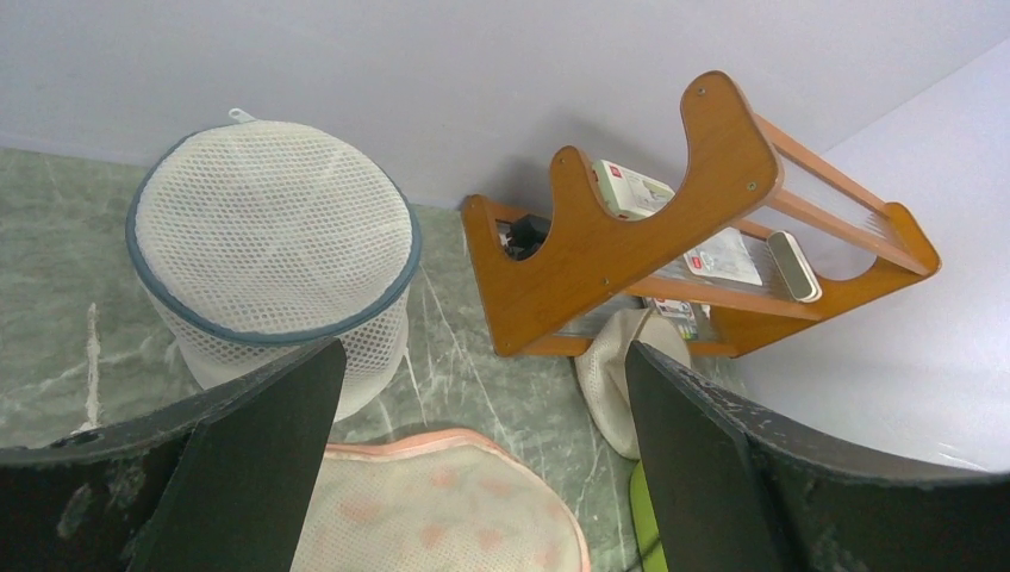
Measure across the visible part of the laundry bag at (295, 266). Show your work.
True span ~ 15.1 cm
Edge pixels: (126, 227), (406, 292)
Span in pixels = sqrt((406 - 126)**2 + (292 - 227)**2) = 287 px
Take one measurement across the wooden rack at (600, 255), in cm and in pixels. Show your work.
True span ~ 38.5 cm
Edge pixels: (486, 314), (834, 168)
Span in pixels = sqrt((834 - 486)**2 + (314 - 168)**2) = 377 px
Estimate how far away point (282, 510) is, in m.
0.109
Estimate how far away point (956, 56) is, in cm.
65.4
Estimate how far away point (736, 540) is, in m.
0.078
